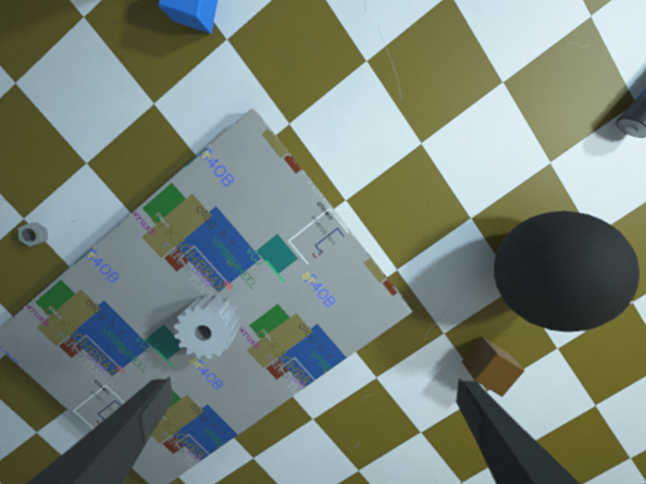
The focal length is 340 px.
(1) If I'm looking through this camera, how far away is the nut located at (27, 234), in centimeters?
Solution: 22.4 centimetres.
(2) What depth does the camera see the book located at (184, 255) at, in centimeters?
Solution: I'd estimate 21.1 centimetres.
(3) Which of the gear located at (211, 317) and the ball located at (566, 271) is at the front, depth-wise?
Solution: The ball is the nearer one.
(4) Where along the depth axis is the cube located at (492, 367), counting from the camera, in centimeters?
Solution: Somewhere near 21.2 centimetres.
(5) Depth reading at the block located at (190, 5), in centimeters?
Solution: Depth: 17.8 centimetres.
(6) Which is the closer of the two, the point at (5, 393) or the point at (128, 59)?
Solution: That would be the point at (128, 59).
